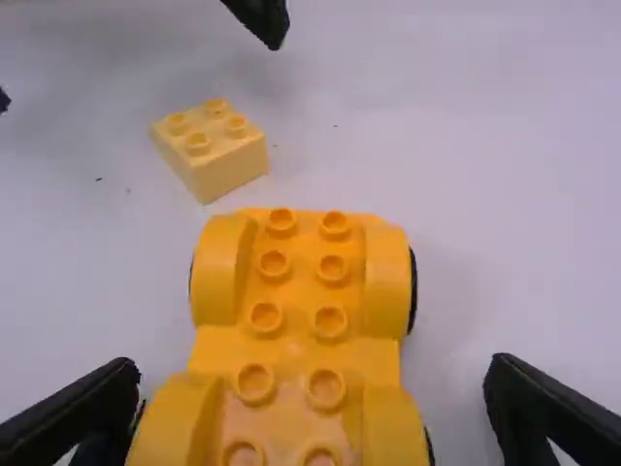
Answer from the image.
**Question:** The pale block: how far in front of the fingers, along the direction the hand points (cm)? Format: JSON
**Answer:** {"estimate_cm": 7.4}

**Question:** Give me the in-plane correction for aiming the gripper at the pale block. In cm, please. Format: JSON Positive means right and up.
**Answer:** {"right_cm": -3.8, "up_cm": 4.2}

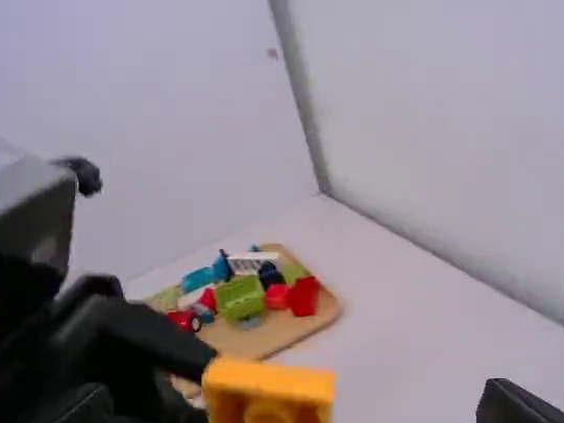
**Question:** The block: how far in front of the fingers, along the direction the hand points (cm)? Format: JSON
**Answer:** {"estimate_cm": 0.7}

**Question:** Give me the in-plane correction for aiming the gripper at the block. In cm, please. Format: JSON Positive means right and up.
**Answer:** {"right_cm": -0.7, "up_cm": -1.2}

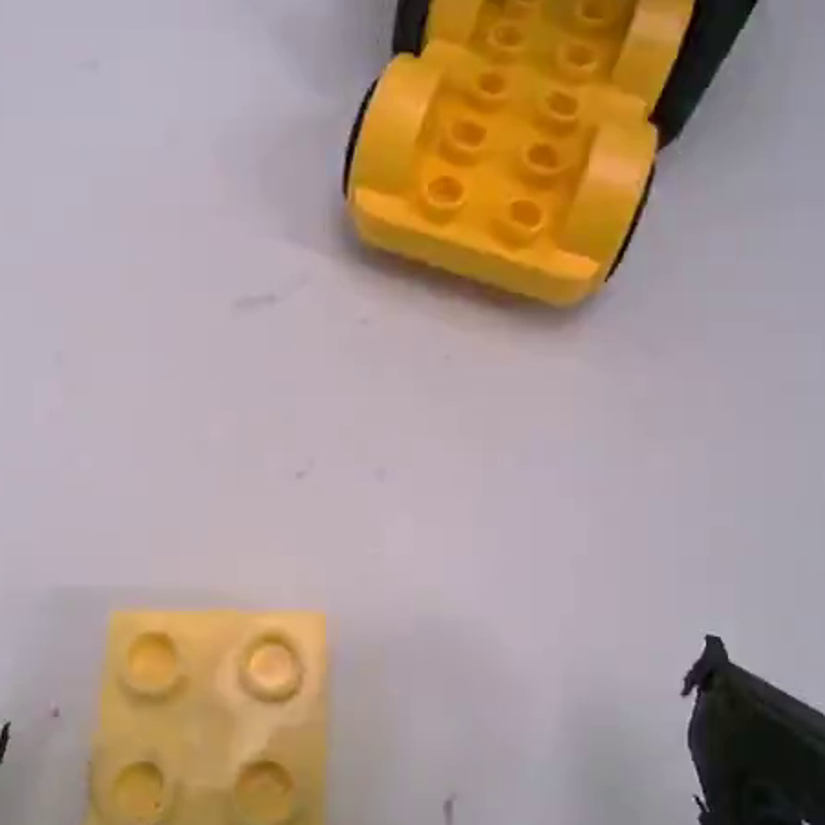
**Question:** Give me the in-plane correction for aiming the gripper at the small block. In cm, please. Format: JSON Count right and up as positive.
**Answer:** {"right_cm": -1.9, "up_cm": -0.5}

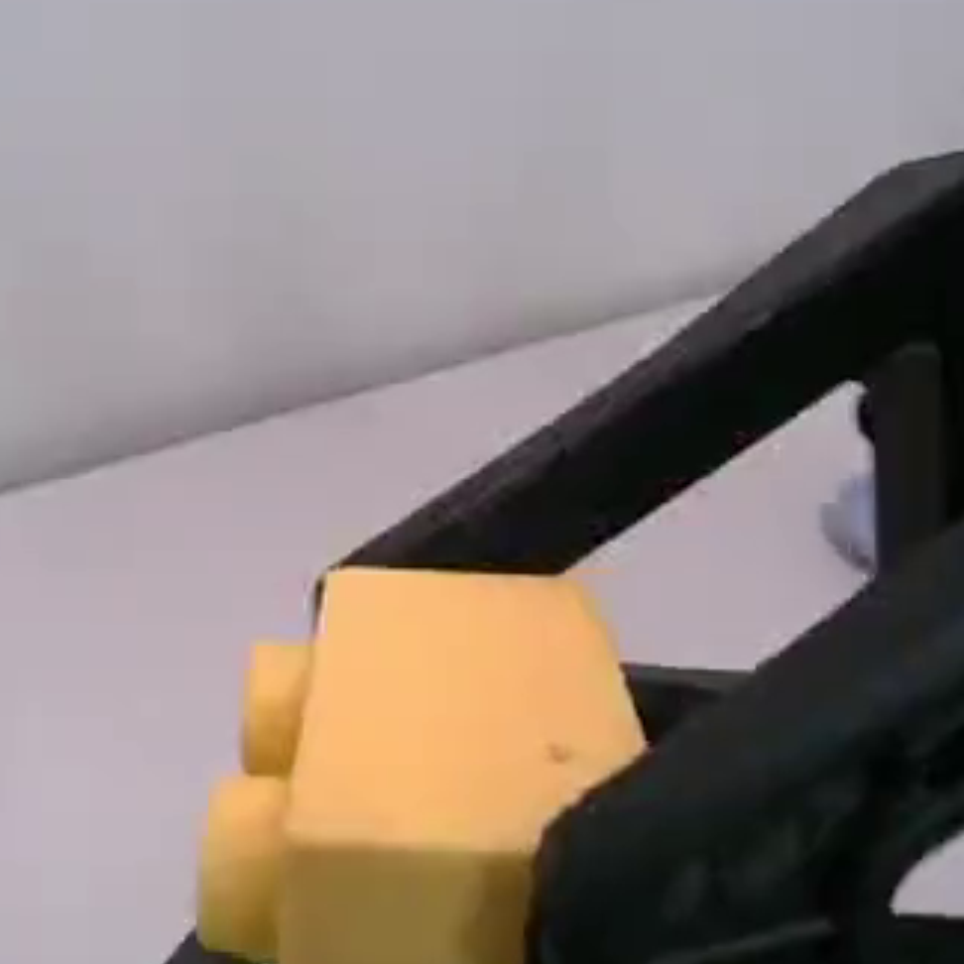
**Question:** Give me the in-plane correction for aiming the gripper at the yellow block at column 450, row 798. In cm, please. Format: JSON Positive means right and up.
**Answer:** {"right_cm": 0.2, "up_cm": 3.6}

